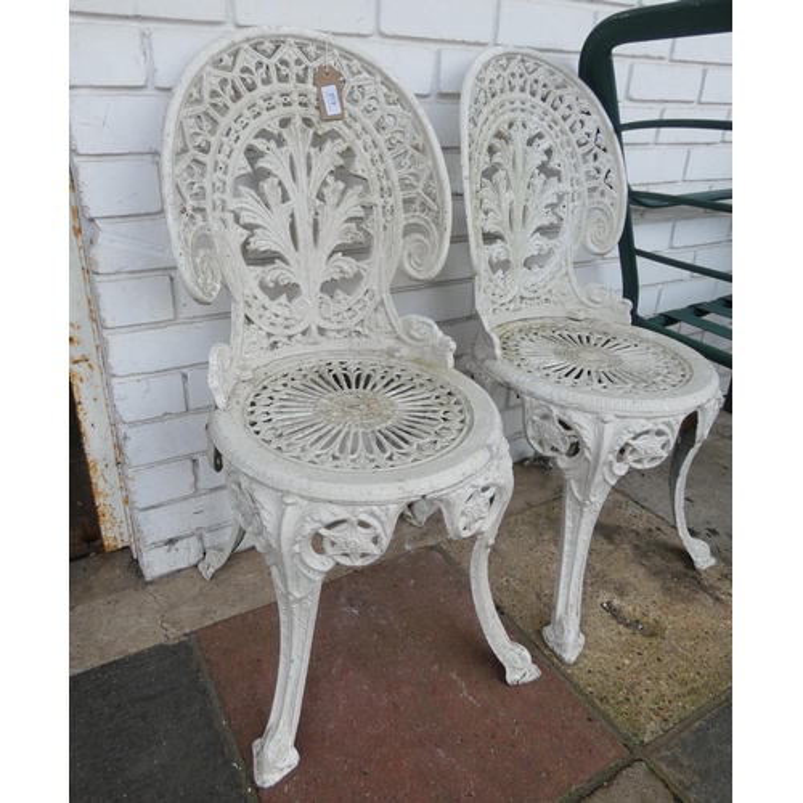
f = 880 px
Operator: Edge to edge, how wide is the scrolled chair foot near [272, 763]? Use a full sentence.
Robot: The physical width of the scrolled chair foot near [272, 763] comes out to 0.051 meters.
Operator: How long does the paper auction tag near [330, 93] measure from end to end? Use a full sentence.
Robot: Measured end to end, the paper auction tag near [330, 93] is approximately 0.065 meters.
